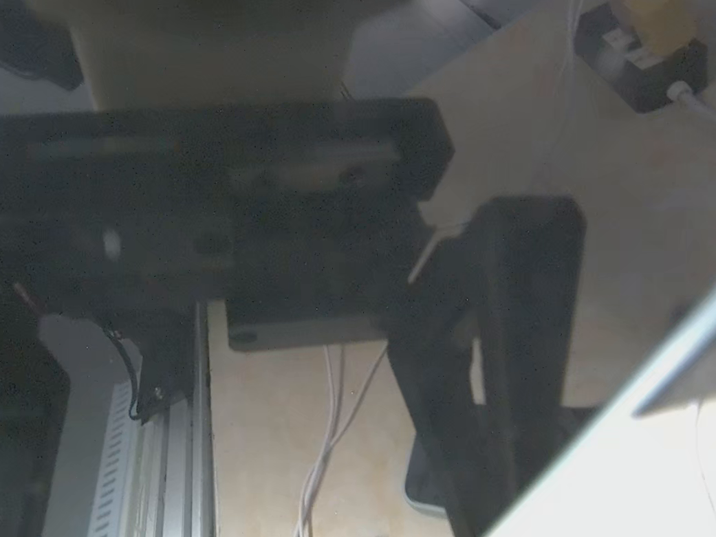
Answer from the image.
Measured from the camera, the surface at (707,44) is 16.1 in away.
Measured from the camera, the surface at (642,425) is 10.9 in away.
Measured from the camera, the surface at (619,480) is 10.4 in away.
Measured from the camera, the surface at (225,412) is 14.4 in away.
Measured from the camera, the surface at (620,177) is 14.5 in away.
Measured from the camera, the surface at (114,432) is 15.5 in away.
